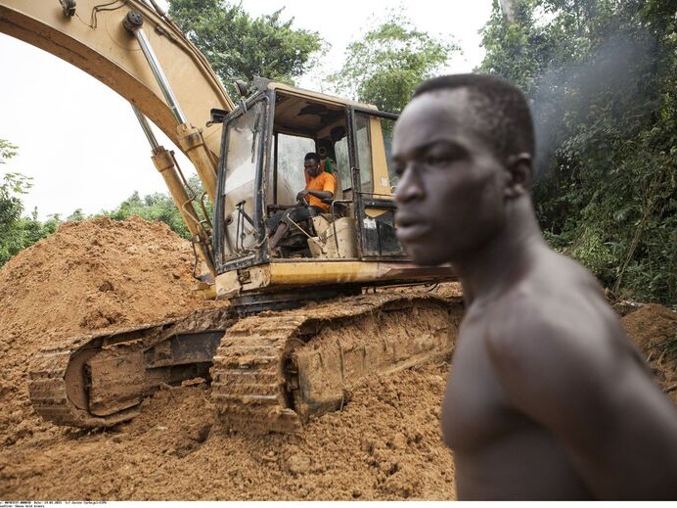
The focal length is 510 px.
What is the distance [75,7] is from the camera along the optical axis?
472 cm

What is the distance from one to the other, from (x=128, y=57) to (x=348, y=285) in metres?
3.10

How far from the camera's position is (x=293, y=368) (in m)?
3.54

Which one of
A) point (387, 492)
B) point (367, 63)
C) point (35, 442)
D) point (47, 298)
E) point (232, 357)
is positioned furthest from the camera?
point (367, 63)

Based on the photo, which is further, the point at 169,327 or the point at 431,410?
the point at 169,327

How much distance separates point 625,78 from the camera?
804 centimetres

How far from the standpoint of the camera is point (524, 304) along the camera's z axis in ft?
2.49

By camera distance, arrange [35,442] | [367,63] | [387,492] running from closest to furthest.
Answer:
1. [387,492]
2. [35,442]
3. [367,63]

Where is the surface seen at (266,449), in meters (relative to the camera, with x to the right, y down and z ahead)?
(-0.49, 1.32, 3.46)

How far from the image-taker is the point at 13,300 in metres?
9.15

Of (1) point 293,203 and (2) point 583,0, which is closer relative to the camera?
(1) point 293,203

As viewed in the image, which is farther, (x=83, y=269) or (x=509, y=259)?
(x=83, y=269)

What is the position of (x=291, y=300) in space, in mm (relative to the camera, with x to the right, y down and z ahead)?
(-409, 396, 4413)

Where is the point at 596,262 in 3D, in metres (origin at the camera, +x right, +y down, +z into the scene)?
(4.02, 0.14, 8.00)

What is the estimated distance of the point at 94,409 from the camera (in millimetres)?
4566

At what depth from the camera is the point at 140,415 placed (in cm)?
476

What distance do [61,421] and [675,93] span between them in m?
8.78

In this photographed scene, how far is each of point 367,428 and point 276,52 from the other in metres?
15.3

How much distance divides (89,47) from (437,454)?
15.2 feet

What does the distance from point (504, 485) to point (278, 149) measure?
494cm

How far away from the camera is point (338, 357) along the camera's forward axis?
391cm

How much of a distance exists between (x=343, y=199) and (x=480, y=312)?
13.1 ft

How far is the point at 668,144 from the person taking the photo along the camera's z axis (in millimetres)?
7044
